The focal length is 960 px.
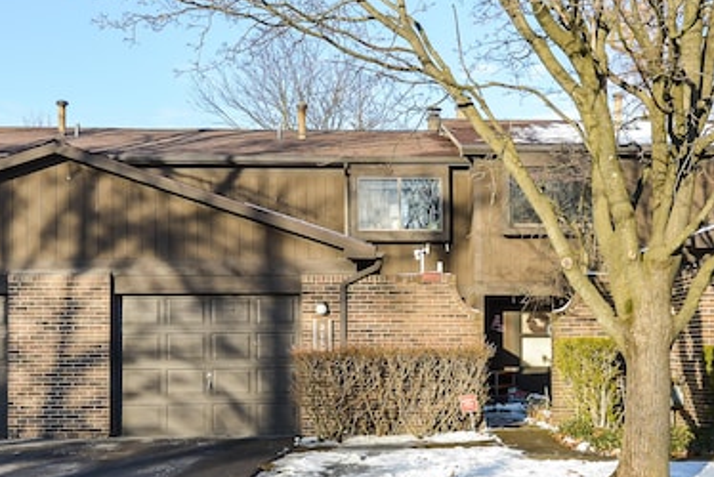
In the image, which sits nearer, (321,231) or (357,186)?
(321,231)

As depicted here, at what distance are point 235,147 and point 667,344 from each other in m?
12.2

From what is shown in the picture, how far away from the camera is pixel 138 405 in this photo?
14969 millimetres

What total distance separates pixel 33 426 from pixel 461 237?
787 centimetres

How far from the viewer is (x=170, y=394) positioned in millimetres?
14930

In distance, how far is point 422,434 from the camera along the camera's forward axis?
1379 cm

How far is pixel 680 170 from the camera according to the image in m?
8.46

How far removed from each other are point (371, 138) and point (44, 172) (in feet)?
24.0

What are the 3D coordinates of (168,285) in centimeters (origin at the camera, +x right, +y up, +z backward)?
(-281, -71, -1487)

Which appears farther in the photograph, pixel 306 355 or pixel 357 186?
pixel 357 186

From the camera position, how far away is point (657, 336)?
8.46 m

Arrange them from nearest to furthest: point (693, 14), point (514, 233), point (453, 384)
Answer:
point (693, 14) < point (453, 384) < point (514, 233)

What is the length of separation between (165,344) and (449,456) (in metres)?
5.25

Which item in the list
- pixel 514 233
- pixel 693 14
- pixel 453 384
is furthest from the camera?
pixel 514 233

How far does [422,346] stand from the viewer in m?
15.0

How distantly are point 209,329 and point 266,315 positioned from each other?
0.89 m

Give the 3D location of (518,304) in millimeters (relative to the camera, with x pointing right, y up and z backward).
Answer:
(3415, -1395, -20113)

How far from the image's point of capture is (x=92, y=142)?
20.4 metres

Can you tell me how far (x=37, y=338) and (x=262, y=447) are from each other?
400 cm

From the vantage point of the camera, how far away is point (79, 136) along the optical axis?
70.2 feet

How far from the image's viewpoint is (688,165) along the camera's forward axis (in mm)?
8464

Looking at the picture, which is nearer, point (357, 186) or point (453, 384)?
point (453, 384)

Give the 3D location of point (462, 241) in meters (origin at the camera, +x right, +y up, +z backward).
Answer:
(1.97, -0.05, -17.80)
